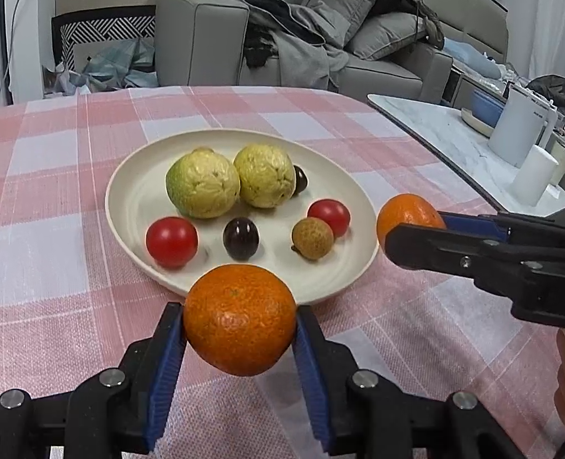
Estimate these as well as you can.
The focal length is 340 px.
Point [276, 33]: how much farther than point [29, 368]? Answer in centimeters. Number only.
94.4

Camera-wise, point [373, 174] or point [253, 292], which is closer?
point [253, 292]

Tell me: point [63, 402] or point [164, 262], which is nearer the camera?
point [63, 402]

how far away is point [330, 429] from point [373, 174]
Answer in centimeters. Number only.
32.1

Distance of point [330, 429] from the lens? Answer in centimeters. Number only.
6.9

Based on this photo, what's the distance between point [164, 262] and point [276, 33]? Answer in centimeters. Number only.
113.8

